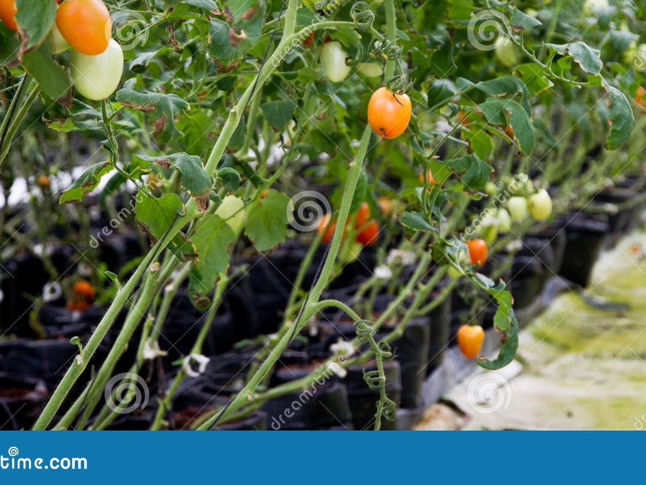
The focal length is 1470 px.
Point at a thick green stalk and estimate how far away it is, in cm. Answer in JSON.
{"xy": [104, 327], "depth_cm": 134.6}
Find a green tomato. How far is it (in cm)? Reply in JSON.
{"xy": [98, 72], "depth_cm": 116.2}
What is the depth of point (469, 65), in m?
1.956
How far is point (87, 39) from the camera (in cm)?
109.3
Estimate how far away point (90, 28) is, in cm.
109.2
